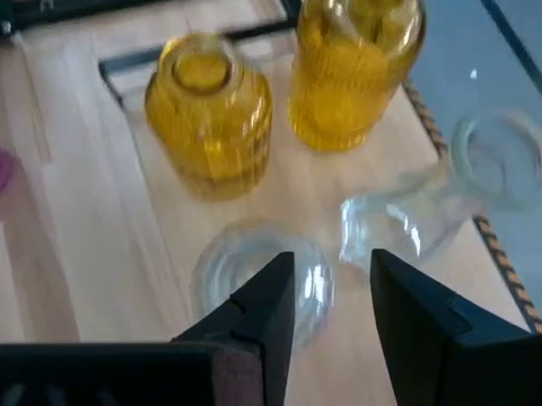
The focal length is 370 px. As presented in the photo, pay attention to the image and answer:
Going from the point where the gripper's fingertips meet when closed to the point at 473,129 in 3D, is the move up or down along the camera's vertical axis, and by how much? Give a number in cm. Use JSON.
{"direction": "up", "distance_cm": 4.4}

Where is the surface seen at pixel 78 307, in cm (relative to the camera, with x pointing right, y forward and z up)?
(-17.9, 35.4, -9.8)

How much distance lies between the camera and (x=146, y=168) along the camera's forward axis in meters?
0.244

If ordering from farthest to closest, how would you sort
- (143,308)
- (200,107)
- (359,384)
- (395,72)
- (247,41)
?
(143,308) > (247,41) > (359,384) > (395,72) > (200,107)

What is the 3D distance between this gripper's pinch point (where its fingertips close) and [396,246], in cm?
14.0

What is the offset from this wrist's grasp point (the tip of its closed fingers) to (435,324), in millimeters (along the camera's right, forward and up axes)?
(10, -46, -3)

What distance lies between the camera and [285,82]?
266 mm

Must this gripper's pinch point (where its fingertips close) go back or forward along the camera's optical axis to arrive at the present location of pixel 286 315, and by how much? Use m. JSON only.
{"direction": "back", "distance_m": 0.028}

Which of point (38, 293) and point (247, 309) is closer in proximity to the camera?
point (247, 309)

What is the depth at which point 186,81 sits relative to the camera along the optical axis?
156mm

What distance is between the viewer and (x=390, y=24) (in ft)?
0.528

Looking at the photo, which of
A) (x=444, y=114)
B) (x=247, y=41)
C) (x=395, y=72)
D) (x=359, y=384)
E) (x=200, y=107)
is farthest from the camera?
(x=444, y=114)

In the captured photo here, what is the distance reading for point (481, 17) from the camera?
157.5 centimetres

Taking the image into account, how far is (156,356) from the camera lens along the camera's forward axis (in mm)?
35

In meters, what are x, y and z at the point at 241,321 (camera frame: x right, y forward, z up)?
(-0.005, 0.064, -0.021)

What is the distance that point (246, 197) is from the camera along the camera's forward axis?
240 millimetres

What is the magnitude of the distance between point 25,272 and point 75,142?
0.456 feet

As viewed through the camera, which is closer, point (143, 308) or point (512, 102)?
point (143, 308)

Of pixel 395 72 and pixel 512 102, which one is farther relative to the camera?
pixel 512 102

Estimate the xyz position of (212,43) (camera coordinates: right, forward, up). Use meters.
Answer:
(-0.025, 0.163, 0.071)

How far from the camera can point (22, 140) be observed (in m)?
0.402

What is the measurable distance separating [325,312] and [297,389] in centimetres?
4.6

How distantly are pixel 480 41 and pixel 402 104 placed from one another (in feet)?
5.398

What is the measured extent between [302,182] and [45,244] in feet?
0.905

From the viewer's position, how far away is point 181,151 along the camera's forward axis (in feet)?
0.576

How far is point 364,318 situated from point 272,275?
154mm

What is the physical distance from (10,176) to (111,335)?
19.4 centimetres
